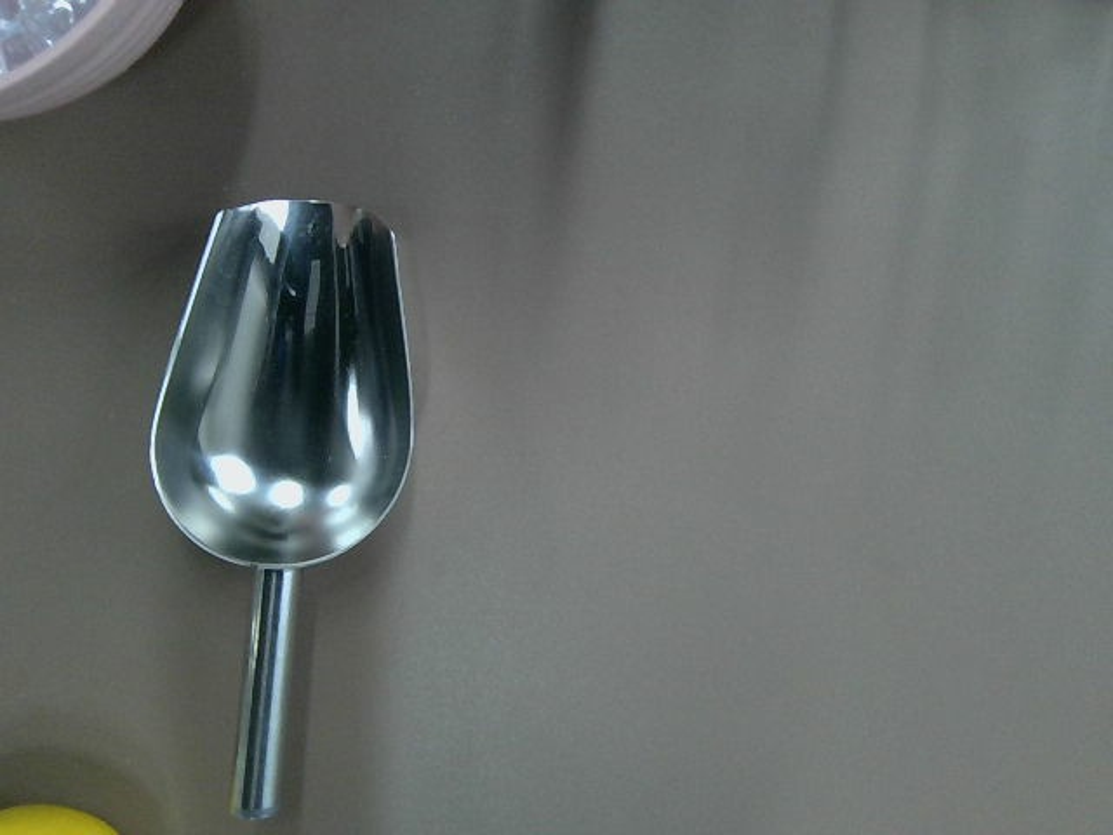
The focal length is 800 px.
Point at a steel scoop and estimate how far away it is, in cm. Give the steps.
Pixel: (286, 418)
Edge pixels: (152, 472), (370, 533)
Apparent span = √((370 - 152)² + (533 - 472)²) = 226 px
True span ≈ 8.3 cm
Depth = focal length · true span / apparent span = 800 · 8.3 / 226 = 29.4 cm
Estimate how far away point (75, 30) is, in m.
0.23
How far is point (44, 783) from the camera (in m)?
0.35
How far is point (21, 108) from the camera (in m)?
0.26
